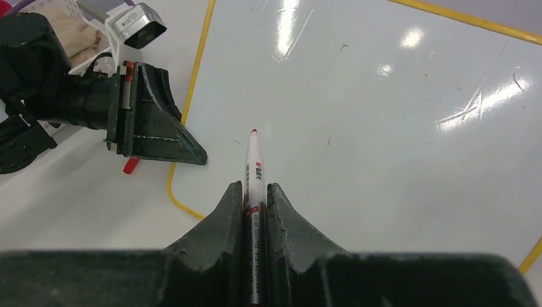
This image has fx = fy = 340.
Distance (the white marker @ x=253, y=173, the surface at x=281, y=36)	7.9 inches
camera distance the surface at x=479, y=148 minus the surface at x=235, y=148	-3.3 inches
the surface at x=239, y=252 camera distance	4.1 inches
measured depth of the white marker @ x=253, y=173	6.1 inches
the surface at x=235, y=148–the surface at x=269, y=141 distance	1.6 inches
